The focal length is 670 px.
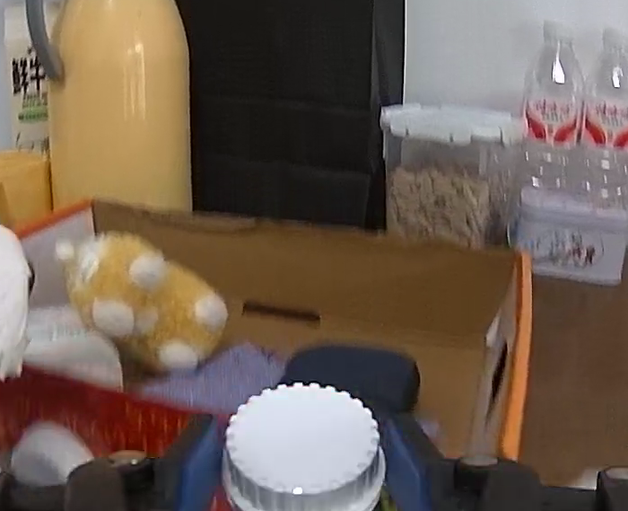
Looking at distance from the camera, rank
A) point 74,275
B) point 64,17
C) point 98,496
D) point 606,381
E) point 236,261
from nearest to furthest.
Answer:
point 98,496 < point 74,275 < point 606,381 < point 236,261 < point 64,17

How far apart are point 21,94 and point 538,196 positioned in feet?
1.83

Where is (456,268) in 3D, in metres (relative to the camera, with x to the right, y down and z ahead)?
(0.093, 0.008, 0.429)

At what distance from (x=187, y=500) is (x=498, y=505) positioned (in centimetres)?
4.8

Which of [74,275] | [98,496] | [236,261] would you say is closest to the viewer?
[98,496]

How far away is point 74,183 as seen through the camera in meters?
0.59

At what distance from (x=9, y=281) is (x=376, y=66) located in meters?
0.48

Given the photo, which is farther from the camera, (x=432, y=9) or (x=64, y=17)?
(x=432, y=9)

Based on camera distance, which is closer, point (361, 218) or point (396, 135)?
point (396, 135)

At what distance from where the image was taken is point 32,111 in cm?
69.4

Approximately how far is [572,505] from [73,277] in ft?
1.00

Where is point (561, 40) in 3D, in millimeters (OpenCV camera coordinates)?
(249, -216, 616)

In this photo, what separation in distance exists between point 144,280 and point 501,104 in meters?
0.48

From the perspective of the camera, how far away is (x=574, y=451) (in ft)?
1.09

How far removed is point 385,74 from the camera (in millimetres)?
638

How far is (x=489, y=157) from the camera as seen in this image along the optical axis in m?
0.58

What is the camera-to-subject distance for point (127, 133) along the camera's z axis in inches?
22.81

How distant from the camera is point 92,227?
0.51 meters

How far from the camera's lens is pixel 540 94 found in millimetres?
627

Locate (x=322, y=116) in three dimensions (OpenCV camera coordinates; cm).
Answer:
(0.8, -13.5, 64.2)

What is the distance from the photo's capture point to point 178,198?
0.64 metres

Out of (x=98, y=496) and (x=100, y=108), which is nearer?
(x=98, y=496)

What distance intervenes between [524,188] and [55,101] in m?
0.45
